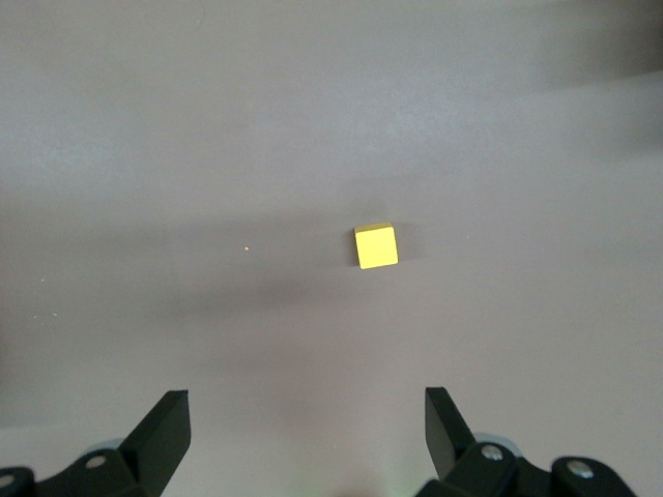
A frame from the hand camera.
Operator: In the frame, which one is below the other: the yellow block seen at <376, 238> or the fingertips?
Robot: The fingertips.
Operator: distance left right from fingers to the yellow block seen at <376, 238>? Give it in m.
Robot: Right by 0.069 m.
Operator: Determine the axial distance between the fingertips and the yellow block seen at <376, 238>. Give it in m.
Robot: About 0.362 m.
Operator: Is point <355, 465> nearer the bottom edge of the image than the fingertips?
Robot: Yes.
